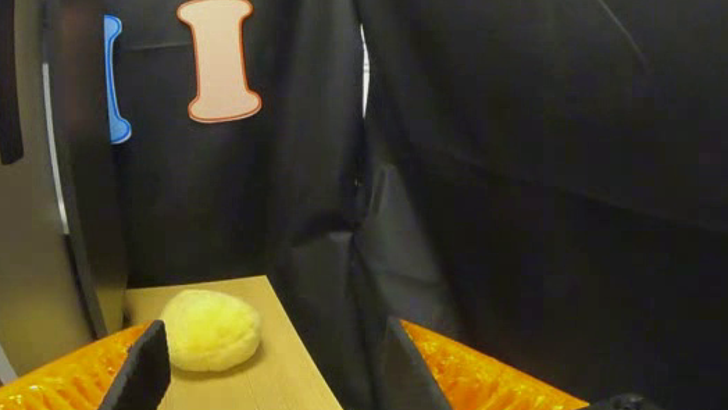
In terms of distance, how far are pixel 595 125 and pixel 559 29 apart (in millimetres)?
44

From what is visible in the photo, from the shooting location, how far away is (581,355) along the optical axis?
0.194 meters

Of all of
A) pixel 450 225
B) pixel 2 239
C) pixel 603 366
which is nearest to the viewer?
pixel 2 239

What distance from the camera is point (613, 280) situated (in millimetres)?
173

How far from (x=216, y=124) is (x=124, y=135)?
0.205 ft

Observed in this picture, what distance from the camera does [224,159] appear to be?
28.9cm

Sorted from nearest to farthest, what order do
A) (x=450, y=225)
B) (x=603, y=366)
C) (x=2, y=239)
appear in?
(x=2, y=239)
(x=603, y=366)
(x=450, y=225)

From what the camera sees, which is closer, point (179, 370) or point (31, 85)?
point (31, 85)

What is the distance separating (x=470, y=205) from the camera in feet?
0.785

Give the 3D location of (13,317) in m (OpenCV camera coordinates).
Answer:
(-0.069, 0.030, 0.068)

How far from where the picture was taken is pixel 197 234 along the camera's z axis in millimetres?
297

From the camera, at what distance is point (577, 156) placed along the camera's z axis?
17.0 centimetres

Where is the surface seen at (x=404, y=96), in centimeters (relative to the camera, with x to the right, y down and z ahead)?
(2.6, -7.3, 25.9)

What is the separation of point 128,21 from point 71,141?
16.5cm

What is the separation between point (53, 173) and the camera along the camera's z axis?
0.115 metres

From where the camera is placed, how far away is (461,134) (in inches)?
8.90

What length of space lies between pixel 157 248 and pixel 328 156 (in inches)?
5.61

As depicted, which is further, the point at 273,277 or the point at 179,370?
the point at 273,277

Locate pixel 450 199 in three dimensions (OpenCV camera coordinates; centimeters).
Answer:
(5.0, -0.3, 25.3)

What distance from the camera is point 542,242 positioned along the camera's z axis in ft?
0.663

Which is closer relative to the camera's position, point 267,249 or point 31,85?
point 31,85

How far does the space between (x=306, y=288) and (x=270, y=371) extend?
0.138m

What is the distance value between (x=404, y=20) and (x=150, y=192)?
20.5 centimetres
